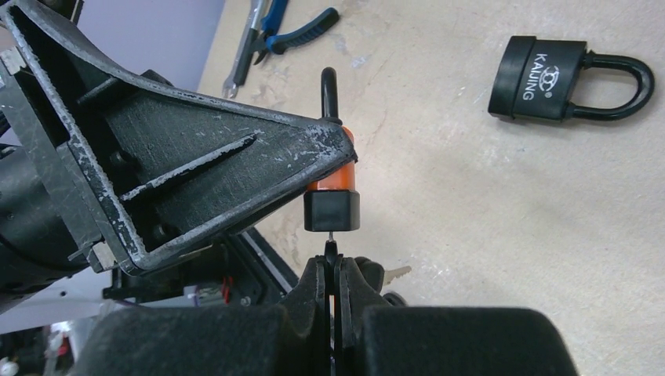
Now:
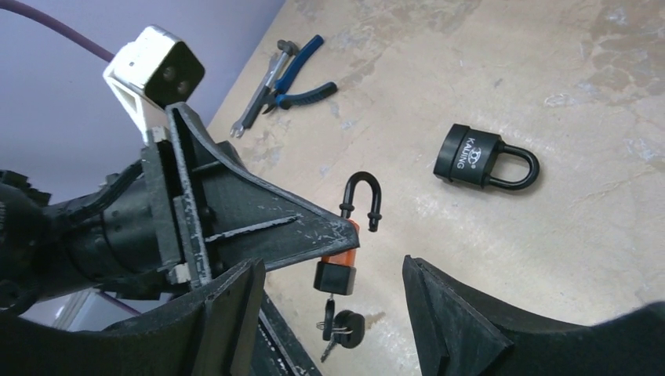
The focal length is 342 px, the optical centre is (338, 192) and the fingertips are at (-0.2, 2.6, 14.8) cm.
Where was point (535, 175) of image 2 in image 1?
[648, 93]
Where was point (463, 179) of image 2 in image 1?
[530, 114]
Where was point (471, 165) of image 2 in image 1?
[545, 93]
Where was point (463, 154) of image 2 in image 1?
[532, 79]
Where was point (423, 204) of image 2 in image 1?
[476, 153]
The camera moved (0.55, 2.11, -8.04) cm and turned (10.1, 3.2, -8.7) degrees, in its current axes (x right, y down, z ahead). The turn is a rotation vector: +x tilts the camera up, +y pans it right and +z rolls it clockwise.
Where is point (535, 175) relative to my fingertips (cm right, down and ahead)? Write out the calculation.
Match in image 1: (648, 93)
Lens distortion: small
Corrected for the turn = (648, 93) rotated by (-10.1, -3.2, 8.7) degrees = (615, 201)
Disparity in x = 615 − 535 = 80 px
Pixels from centre = 615 − 338 = 277 px
Depth = (focal length × move right − pixels from centre × move ahead) ÷ disparity = (342 × 0.55 − 277 × (-8.04)) ÷ 80 = (188.1 − (-2227.08)) ÷ 80 = 2415.18 ÷ 80 = 30.2 cm
Right of the camera = (x − centre x) × depth ÷ focal length = (535 − 338) × 30.2 ÷ 342 = 17.4 cm
Down from the camera = (y − centre y) × depth ÷ focal length = (175 − 192) × 30.2 ÷ 342 = -1.5 cm
Offset = (right, down, depth) − fingertips = (17.4, -1.5, 30.2) − (-0.2, 2.6, 14.8) = (17.6, -4.1, 15.4) cm
Would the fingertips close on that exact spot? no
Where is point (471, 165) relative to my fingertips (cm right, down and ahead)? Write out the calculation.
Match in image 1: (545, 93)
Lens distortion: small
Corrected for the turn = (545, 93) rotated by (-10.1, -3.2, 8.7) degrees = (522, 186)
Disparity in x = 522 − 471 = 51 px
Pixels from centre = 522 − 338 = 184 px
Depth = (focal length × move right − pixels from centre × move ahead) ÷ disparity = (342 × 0.55 − 184 × (-8.04)) ÷ 51 = (188.1 − (-1479.36)) ÷ 51 = 1667.46 ÷ 51 = 32.7 cm
Right of the camera = (x − centre x) × depth ÷ focal length = (471 − 338) × 32.7 ÷ 342 = 12.7 cm
Down from the camera = (y − centre y) × depth ÷ focal length = (165 − 192) × 32.7 ÷ 342 = -2.6 cm
Offset = (right, down, depth) − fingertips = (12.7, -2.6, 32.7) − (-0.2, 2.6, 14.8) = (12.9, -5.2, 17.9) cm
Would the fingertips close on that exact spot? no
